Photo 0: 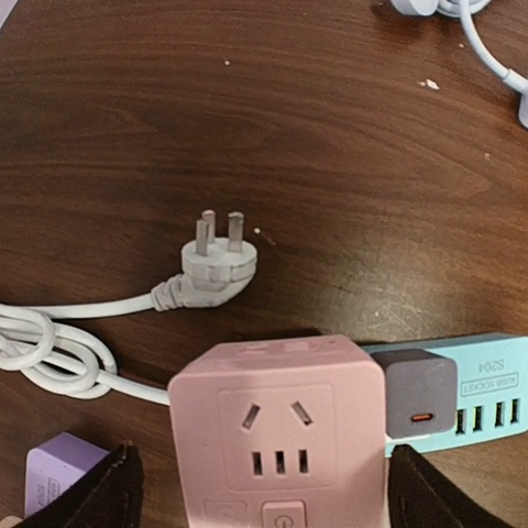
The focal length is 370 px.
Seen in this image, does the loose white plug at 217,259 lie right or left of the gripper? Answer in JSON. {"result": "left"}
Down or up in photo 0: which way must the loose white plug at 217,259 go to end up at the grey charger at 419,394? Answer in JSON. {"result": "down"}
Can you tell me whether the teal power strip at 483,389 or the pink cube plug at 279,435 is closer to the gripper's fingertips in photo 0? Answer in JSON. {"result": "pink cube plug"}
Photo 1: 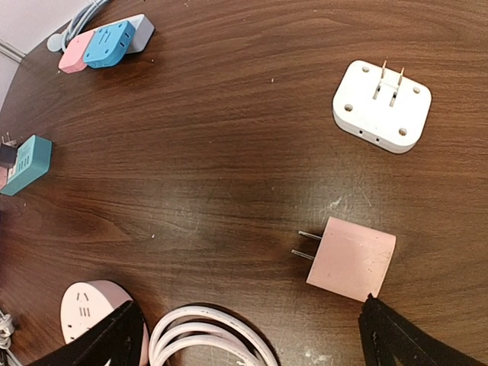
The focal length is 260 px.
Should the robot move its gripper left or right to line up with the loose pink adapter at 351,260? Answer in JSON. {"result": "right"}
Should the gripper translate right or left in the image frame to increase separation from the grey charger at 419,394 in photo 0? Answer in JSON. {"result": "left"}
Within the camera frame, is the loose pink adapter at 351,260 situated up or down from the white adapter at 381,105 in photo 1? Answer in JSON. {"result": "down"}
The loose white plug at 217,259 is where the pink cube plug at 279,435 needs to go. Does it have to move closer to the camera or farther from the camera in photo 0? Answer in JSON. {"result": "farther"}
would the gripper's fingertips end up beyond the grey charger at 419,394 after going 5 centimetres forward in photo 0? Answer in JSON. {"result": true}
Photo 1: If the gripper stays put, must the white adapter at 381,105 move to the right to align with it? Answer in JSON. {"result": false}
